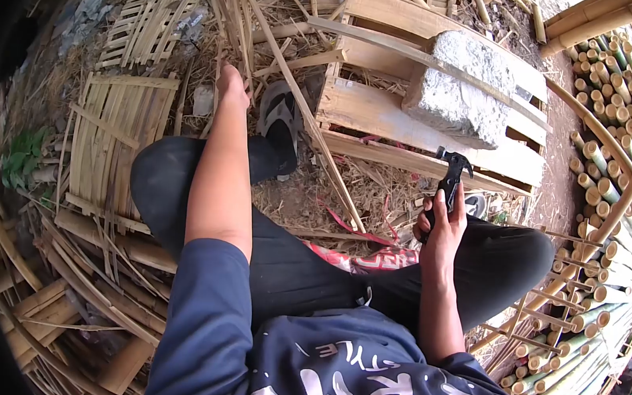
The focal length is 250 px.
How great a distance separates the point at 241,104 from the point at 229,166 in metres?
0.14

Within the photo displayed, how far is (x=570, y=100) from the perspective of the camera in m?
0.64

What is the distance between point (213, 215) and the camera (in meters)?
0.27

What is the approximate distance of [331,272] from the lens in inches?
17.00

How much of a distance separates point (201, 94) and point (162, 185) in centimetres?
50.6

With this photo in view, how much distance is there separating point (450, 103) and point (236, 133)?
343mm

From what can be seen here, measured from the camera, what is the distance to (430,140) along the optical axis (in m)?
0.43

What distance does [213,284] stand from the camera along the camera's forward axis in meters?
0.21

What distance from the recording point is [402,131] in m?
0.42

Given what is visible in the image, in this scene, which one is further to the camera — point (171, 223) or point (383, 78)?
point (383, 78)

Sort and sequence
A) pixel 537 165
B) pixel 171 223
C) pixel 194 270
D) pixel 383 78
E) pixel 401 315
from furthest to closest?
pixel 383 78, pixel 537 165, pixel 401 315, pixel 171 223, pixel 194 270

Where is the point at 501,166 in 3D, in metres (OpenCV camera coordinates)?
(0.417, -0.068, 0.436)

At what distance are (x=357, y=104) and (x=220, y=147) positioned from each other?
0.824 feet

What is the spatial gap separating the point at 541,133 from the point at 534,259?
14.41 inches

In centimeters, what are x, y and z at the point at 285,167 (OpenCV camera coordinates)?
(-8.5, -8.3, 68.2)

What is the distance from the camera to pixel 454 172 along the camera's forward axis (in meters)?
0.35

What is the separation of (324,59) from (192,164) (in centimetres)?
25.9

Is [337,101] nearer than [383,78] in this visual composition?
Yes

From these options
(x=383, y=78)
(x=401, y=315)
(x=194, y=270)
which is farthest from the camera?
(x=383, y=78)

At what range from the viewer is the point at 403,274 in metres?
0.44

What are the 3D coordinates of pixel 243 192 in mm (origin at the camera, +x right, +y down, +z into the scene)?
(-97, -6, 317)

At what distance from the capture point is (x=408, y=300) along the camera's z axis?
40.4cm
